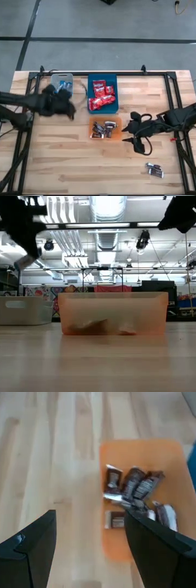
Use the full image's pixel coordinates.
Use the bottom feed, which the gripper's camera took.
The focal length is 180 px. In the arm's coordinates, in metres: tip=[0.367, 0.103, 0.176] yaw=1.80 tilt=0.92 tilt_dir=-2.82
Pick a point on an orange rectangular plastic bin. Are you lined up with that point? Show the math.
Orange rectangular plastic bin: pixel (115, 550)
Spot straight below the gripper: (100, 564)
Error right in the picture ≈ 0.024 m
Error up in the picture ≈ 0.020 m
Picture right, in the arm's axes = (cos(yaw), sin(yaw)) = (cos(1.80), sin(1.80)) = (-0.227, 0.974)
Picture up, in the arm's axes = (-sin(yaw), cos(yaw)) = (-0.974, -0.227)
Move = error right × picture right + error up × picture up = 0.024 × (-0.227, 0.974) + 0.020 × (-0.974, -0.227) = (-0.025, 0.019) m
New position = tip + move = (0.367, 0.103) + (-0.025, 0.019) = (0.342, 0.122) m
Length of the move = √((-0.025)² + 0.019²) = 0.031 m
Lined up (within 0.02 m)? 0.031 ≥ 0.02, so no
